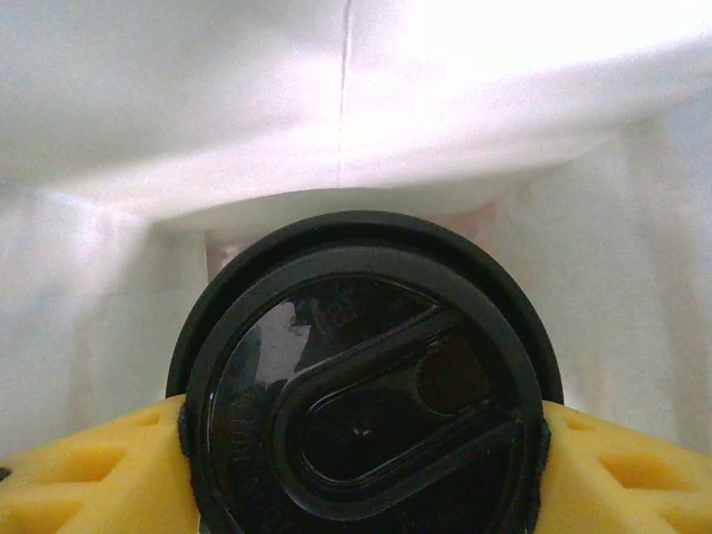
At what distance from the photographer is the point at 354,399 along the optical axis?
83 mm

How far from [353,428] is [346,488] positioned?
0.035 feet

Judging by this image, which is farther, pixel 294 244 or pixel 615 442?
pixel 294 244

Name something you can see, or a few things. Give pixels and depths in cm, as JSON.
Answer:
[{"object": "round black lid", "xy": [362, 378], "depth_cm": 8.3}]

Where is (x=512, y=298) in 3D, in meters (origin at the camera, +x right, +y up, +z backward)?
(0.033, -0.007, -0.091)

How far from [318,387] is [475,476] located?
3.4 cm

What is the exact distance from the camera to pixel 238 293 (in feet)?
0.303

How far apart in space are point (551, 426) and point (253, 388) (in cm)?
5.5

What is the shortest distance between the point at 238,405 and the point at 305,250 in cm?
3.3

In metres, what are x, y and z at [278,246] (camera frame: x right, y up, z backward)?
(-0.016, 0.004, -0.091)

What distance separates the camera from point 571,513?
0.070 metres

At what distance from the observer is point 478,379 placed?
0.270 ft

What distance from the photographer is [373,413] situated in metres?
0.083

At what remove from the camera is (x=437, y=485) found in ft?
0.265

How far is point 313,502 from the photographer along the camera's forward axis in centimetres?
7.8

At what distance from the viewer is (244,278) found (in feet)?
0.302
